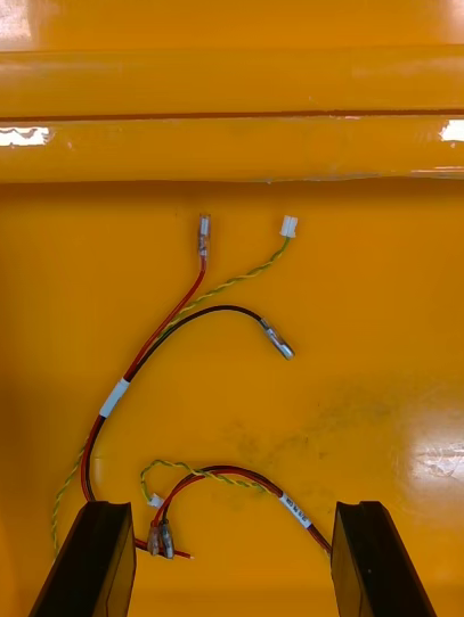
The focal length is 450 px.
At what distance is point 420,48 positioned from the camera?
108mm

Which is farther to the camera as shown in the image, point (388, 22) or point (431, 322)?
point (431, 322)

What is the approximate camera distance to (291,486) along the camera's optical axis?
0.754ft

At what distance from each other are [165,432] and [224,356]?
0.161 feet

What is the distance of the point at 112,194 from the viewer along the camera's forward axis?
0.181 m

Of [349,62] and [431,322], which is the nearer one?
[349,62]

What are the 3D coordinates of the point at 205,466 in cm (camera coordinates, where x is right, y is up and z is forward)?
(-1.3, -7.9, 22.6)

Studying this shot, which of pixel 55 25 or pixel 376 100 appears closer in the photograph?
pixel 376 100

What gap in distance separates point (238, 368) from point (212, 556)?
4.51 inches

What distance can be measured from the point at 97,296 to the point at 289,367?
9.1cm

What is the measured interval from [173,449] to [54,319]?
0.278 ft

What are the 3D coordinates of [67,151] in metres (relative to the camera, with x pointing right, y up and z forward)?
(-0.043, 0.041, 0.115)

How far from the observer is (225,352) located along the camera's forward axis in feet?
0.672

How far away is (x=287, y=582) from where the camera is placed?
0.253 meters

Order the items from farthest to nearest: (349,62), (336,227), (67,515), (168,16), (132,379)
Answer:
1. (67,515)
2. (132,379)
3. (336,227)
4. (168,16)
5. (349,62)

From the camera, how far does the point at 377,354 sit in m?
0.205

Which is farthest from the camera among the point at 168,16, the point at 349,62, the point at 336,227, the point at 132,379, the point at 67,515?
the point at 67,515

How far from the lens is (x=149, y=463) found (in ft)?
0.739

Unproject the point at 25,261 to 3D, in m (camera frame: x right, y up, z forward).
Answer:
(-0.088, 0.020, 0.191)

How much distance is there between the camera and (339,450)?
0.730 ft

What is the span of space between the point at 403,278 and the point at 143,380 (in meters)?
0.125

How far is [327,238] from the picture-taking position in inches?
7.36

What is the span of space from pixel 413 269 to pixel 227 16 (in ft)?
0.406
